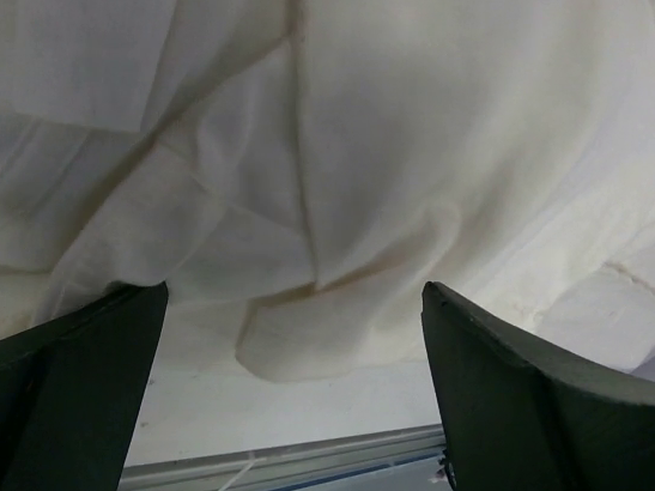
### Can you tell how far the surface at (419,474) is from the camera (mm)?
around 570 millimeters

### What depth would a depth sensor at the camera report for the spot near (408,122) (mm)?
around 140 millimeters

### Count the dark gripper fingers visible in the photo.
Two

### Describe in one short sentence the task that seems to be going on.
The gripper seems to be handling a piece of fabric.

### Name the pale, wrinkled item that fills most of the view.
White or cream fabric

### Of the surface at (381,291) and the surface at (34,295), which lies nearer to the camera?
the surface at (34,295)

